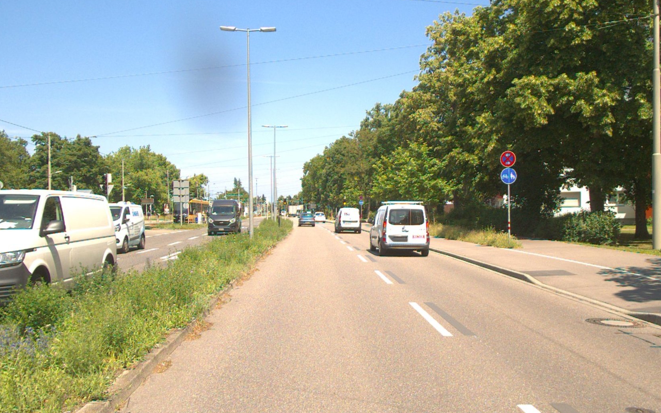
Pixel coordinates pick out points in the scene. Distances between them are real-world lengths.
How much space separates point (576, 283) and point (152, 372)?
33.9 feet

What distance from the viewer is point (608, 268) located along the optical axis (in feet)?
51.7

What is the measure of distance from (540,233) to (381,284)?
68.6 feet

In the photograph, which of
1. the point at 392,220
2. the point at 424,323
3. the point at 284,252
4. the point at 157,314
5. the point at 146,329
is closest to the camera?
the point at 146,329

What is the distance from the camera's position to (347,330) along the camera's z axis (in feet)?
27.4

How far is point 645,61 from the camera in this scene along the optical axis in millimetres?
27760

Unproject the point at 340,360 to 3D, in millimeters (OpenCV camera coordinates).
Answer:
(103, 1501, 6574)

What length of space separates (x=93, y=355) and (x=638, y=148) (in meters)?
29.1

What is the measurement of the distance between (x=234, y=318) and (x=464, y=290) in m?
5.40

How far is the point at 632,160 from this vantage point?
29978 mm

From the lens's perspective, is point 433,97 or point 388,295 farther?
point 433,97

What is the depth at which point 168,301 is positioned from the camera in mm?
8333

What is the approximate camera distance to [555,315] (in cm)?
979

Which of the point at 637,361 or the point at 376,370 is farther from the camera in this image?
the point at 637,361

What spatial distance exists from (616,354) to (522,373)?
1.57m

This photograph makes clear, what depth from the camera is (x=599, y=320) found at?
31.3 ft

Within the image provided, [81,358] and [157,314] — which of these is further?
[157,314]

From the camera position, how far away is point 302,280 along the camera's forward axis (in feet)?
47.2

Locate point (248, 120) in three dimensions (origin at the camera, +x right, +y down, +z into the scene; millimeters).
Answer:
(-3410, -3407, 26927)

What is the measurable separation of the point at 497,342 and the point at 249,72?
21.2 meters

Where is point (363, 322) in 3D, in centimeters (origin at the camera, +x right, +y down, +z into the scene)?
(46, 153, 894)

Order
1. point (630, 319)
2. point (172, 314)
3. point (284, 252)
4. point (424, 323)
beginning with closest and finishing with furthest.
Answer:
point (172, 314), point (424, 323), point (630, 319), point (284, 252)

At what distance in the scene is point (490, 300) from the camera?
1129 cm
